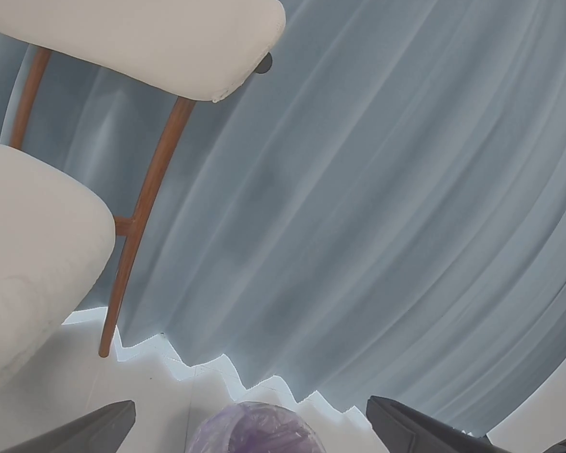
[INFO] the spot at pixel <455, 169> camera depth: 59 centimeters
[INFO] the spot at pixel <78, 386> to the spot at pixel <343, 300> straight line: 72 centimeters
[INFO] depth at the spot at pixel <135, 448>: 32 centimeters
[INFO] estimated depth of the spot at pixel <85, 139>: 40 centimeters
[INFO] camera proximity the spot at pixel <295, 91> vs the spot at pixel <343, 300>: The spot at pixel <295, 91>
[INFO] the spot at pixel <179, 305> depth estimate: 57 centimeters
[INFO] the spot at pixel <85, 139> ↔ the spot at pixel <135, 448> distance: 65 centimeters
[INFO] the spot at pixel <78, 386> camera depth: 39 centimeters
